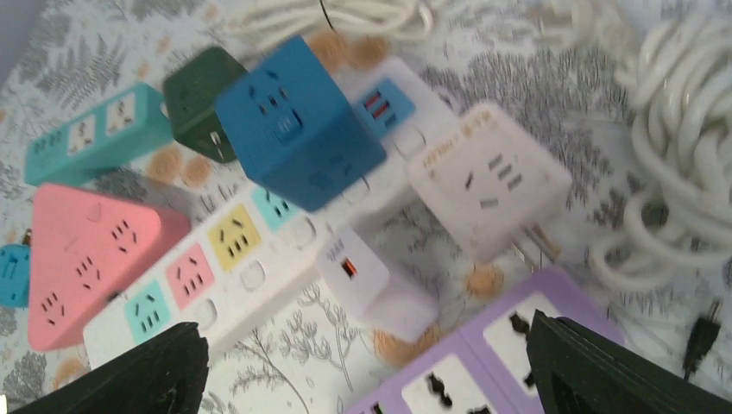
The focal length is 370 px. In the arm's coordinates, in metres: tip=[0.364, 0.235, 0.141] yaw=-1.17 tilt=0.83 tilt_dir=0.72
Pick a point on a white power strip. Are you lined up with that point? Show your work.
White power strip: at (224, 297)
Where the gripper would land, going straight down: (442, 340)
Error right in the picture ≈ -0.136 m
Error up in the picture ≈ 0.026 m
Picture right, in the arm's axes = (cos(yaw), sin(yaw)) = (cos(-1.17), sin(-1.17)) = (0.390, -0.921)
Picture up, in the arm's axes = (-sin(yaw), cos(yaw)) = (0.921, 0.390)
Move = error right × picture right + error up × picture up = -0.136 × (0.390, -0.921) + 0.026 × (0.921, 0.390) = (-0.029, 0.135) m
Goal = tip + move = (0.364, 0.235) + (-0.029, 0.135) = (0.335, 0.370) m
Length of the move = √((-0.029)² + 0.135²) = 0.138 m
Lined up (within 0.02 m)? 0.138 ≥ 0.02, so no
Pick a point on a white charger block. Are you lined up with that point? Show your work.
White charger block: at (377, 291)
Where the gripper would land, going straight down: (442, 340)
Error right in the picture ≈ -0.021 m
Error up in the picture ≈ 0.021 m
Picture right, in the arm's axes = (cos(yaw), sin(yaw)) = (cos(-1.17), sin(-1.17)) = (0.390, -0.921)
Picture up, in the arm's axes = (-sin(yaw), cos(yaw)) = (0.921, 0.390)
Move = error right × picture right + error up × picture up = -0.021 × (0.390, -0.921) + 0.021 × (0.921, 0.390) = (0.011, 0.028) m
Goal = tip + move = (0.364, 0.235) + (0.011, 0.028) = (0.375, 0.263) m
Length of the move = √(0.011² + 0.028²) = 0.030 m
Lined up (within 0.02 m)? 0.030 ≥ 0.02, so no
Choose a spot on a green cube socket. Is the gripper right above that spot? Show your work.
Green cube socket: at (209, 72)
Where the gripper would land, going straight down: (442, 340)
Error right in the picture ≈ -0.141 m
Error up in the picture ≈ 0.174 m
Picture right, in the arm's axes = (cos(yaw), sin(yaw)) = (cos(-1.17), sin(-1.17)) = (0.390, -0.921)
Picture up, in the arm's axes = (-sin(yaw), cos(yaw)) = (0.921, 0.390)
Move = error right × picture right + error up × picture up = -0.141 × (0.390, -0.921) + 0.174 × (0.921, 0.390) = (0.105, 0.198) m
Goal = tip + move = (0.364, 0.235) + (0.105, 0.198) = (0.469, 0.433) m
Length of the move = √(0.105² + 0.198²) = 0.224 m
Lined up (within 0.02 m)? 0.224 ≥ 0.02, so no
